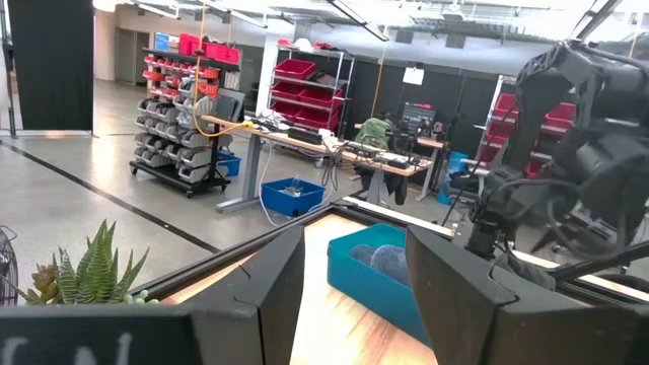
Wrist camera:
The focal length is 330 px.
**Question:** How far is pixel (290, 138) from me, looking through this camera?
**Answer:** 281cm.

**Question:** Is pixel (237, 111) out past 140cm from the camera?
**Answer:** Yes.

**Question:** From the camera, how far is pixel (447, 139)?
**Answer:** 500cm.

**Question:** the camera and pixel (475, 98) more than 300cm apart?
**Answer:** Yes.

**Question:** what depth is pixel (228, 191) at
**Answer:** 385cm.

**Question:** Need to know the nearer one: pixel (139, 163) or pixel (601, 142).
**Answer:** Pixel (601, 142).

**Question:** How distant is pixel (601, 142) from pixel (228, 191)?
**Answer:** 377cm.

